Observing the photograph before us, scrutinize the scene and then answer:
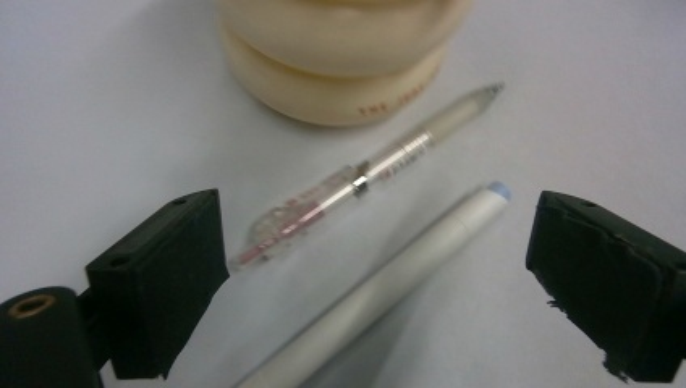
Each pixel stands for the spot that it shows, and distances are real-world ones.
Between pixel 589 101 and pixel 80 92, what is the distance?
24.8 centimetres

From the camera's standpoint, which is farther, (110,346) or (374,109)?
(374,109)

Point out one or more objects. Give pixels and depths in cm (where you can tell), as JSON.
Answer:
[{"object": "clear pen", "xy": [356, 181]}, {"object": "white pen", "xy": [389, 282], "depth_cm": 14.0}]

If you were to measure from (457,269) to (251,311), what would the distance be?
83 millimetres

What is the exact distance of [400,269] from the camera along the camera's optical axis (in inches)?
5.59

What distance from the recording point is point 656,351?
0.202ft

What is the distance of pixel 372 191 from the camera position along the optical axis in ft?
0.50

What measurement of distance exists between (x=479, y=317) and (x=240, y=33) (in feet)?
0.45

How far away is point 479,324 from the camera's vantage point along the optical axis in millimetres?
138

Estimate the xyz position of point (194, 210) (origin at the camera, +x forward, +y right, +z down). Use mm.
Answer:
(83, -35, 4)

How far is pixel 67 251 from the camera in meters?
0.13

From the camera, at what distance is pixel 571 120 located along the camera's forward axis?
0.18 metres

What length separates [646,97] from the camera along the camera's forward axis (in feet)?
0.61

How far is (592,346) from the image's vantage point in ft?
0.46

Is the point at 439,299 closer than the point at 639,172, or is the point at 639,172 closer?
the point at 439,299

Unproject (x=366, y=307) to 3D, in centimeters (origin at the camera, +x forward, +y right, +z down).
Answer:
(13.6, 0.9, 4.4)

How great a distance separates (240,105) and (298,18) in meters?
0.07
